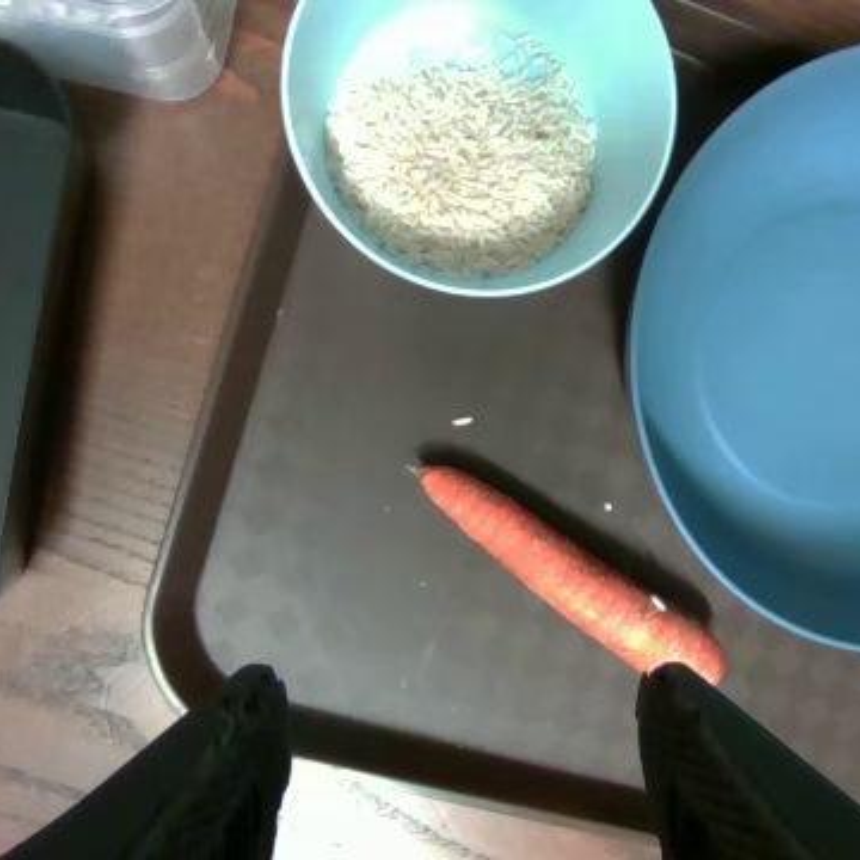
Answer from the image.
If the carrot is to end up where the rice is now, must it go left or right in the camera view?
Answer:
left
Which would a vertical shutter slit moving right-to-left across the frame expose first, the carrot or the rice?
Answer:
the carrot
